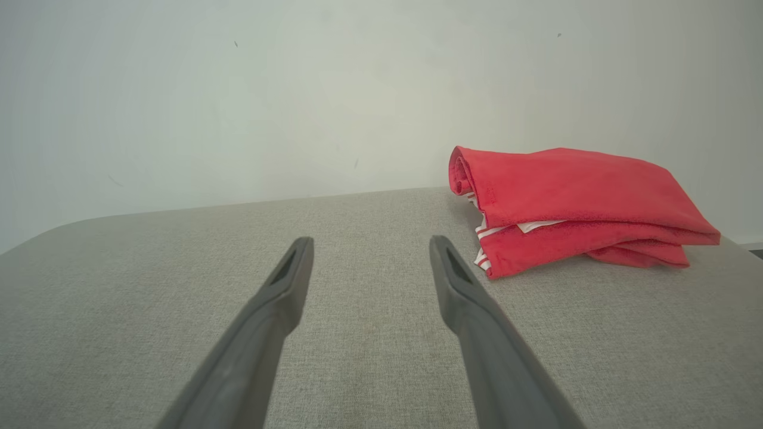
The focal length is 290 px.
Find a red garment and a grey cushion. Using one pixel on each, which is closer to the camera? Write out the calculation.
Red garment: pixel (623, 204), depth ≈ 23.1 cm
Grey cushion: pixel (91, 376), depth ≈ 18.0 cm
Depths: 18.0 < 23.1
Answer: grey cushion
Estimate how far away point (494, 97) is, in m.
0.46
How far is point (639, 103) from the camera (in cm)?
45.1
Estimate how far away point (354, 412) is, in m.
0.16
